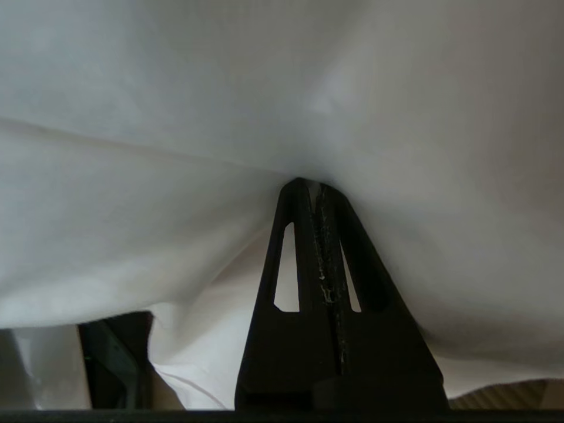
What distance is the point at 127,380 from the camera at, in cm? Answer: 42.4 cm
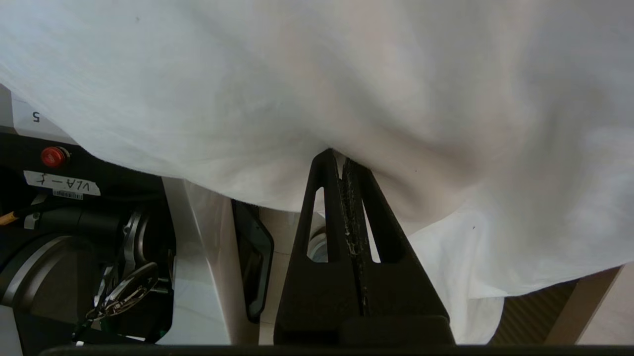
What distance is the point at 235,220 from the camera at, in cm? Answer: 49.7 cm
